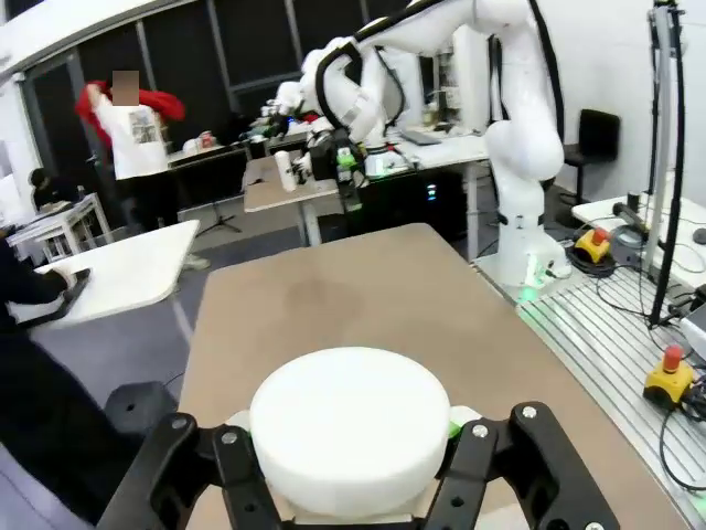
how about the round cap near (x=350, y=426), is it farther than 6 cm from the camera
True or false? True.
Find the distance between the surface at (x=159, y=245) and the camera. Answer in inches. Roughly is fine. The camera is 50 in from the surface at (x=159, y=245).
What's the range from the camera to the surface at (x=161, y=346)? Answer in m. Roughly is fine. 2.39 m or so.
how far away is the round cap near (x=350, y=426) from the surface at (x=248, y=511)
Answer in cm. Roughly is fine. They're about 3 cm apart.
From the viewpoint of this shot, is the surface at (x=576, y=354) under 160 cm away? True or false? True.
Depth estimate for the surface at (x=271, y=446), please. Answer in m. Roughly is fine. Approximately 0.09 m.
